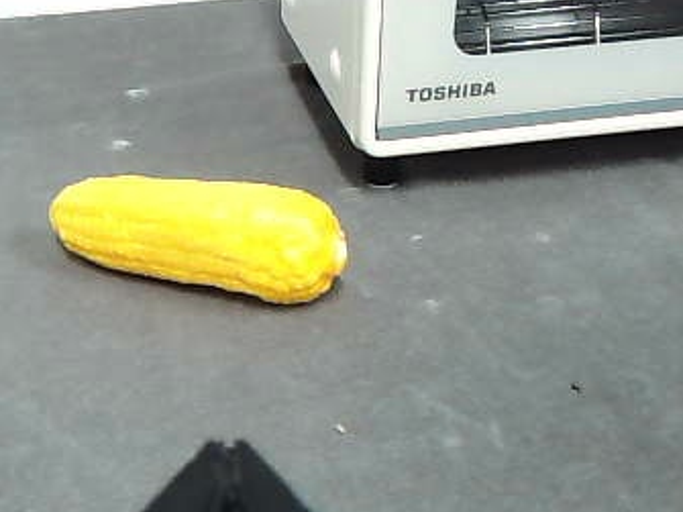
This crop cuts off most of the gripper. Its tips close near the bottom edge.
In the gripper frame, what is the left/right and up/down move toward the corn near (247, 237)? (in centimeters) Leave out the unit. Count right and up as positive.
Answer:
0.8, -3.6
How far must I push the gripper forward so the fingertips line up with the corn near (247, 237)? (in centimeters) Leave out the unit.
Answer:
23.4
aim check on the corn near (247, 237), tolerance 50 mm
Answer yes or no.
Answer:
yes
